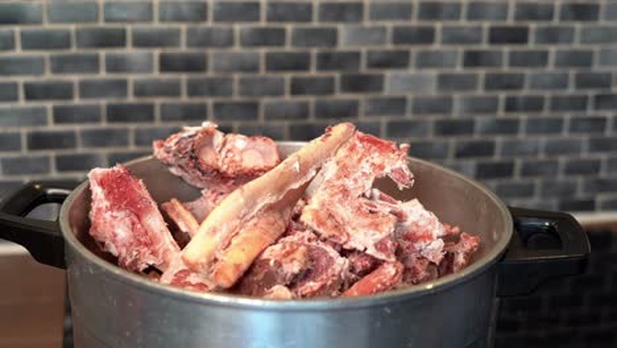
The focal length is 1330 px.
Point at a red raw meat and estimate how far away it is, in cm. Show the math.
Location: (351, 191)
Edges: (344, 247), (372, 136)
Span in pixels = sqrt((372 - 344)^2 + (247 - 136)^2) = 114 px
Actual span: about 7.9 cm
Distance = focal length * actual span / span in pixels = 1330 * 7.9 / 114 = 92.2 cm
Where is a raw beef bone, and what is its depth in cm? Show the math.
Location: (257, 212)
Edges: (198, 272), (346, 124)
Span in pixels = sqrt((346 - 198)^2 + (272 - 124)^2) = 209 px
Actual span: about 14.0 cm
Distance = focal length * actual span / span in pixels = 1330 * 14.0 / 209 = 89.1 cm
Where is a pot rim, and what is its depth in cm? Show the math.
Location: (293, 303)
Edges: (67, 268), (502, 252)
Span in pixels = sqrt((502 - 67)^2 + (268 - 252)^2) = 435 px
Actual span: about 26.7 cm
Distance = focal length * actual span / span in pixels = 1330 * 26.7 / 435 = 81.6 cm
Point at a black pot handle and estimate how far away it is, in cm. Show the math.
Location: (541, 251)
Edges: (497, 285), (578, 222)
Span in pixels = sqrt((578 - 497)^2 + (285 - 222)^2) = 103 px
Actual span: about 7.1 cm
Distance = focal length * actual span / span in pixels = 1330 * 7.1 / 103 = 91.7 cm
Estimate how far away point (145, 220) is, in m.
0.959
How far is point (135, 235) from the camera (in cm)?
94.4
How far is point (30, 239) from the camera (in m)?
0.925
